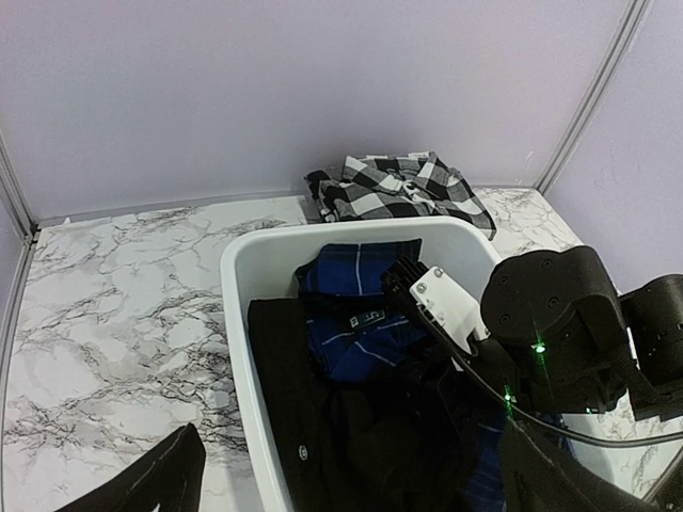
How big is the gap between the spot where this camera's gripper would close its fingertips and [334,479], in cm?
18.8

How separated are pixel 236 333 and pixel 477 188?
2.270 ft

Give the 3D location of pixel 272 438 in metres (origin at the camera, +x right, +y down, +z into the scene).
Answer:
(-0.054, 0.127, 0.235)

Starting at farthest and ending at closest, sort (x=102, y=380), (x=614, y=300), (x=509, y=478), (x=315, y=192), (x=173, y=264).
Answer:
1. (x=315, y=192)
2. (x=173, y=264)
3. (x=102, y=380)
4. (x=614, y=300)
5. (x=509, y=478)

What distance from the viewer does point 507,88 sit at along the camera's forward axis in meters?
0.612

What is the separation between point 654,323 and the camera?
0.505ft

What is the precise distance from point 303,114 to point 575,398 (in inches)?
20.78

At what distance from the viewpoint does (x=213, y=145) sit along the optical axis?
1.737 feet

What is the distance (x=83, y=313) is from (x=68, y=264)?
0.104 metres

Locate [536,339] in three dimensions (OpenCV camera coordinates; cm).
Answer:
(9.1, 3.7, 15.6)

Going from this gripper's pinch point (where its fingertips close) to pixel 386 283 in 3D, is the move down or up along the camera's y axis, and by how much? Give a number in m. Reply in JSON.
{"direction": "up", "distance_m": 0.038}

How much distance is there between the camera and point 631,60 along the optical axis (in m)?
0.558

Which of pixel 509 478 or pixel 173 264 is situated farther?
pixel 173 264

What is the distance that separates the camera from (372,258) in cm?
35.6

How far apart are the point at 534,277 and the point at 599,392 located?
89mm

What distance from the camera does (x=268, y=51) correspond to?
445mm

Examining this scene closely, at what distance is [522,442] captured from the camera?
0.079 metres

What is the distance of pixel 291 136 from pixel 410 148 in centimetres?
23.6

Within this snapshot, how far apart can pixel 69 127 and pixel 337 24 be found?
16.94 inches

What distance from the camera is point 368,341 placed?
13.46 inches

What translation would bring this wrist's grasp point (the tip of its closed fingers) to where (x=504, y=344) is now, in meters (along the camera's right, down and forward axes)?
(0.082, -0.010, 0.082)

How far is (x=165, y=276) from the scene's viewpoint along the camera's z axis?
0.463 meters

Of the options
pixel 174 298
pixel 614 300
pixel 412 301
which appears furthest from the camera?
pixel 174 298

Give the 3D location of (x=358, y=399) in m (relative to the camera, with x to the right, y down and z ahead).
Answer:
(0.009, 0.120, 0.302)

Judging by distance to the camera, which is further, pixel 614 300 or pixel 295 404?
pixel 295 404

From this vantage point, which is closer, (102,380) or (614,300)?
(614,300)

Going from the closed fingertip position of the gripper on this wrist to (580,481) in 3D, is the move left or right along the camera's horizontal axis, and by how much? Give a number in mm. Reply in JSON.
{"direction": "right", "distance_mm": 48}
